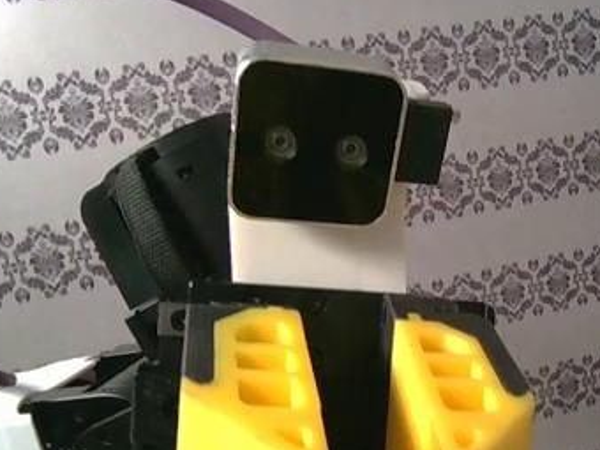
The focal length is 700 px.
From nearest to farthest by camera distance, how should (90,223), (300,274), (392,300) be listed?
1. (392,300)
2. (300,274)
3. (90,223)

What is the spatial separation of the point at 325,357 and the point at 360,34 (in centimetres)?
59.0

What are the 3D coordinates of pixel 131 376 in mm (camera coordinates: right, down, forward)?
(-72, 66, 309)

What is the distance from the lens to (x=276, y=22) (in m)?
0.714

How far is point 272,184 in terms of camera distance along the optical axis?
0.189m

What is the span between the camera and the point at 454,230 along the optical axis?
767 millimetres

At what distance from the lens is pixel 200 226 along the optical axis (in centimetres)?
25.5

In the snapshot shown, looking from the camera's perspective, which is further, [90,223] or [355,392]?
[90,223]

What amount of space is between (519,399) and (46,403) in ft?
0.715

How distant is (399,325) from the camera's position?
167 millimetres

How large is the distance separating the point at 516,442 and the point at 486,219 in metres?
0.665

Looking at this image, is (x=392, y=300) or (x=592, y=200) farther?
(x=592, y=200)

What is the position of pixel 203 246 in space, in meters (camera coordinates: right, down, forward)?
(-0.033, 0.008, 0.255)

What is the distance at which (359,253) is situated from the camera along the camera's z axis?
0.201m

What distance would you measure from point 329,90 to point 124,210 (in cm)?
11.4

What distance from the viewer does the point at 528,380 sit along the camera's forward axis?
0.804m

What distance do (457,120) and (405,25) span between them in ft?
0.375

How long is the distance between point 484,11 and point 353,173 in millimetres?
623

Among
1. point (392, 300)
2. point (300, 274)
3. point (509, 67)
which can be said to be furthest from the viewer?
point (509, 67)

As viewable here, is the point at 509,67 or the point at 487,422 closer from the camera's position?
the point at 487,422

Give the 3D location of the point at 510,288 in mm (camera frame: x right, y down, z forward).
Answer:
(246, 74, 785)

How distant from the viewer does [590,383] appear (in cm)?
81.7

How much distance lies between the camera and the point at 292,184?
19.0 cm
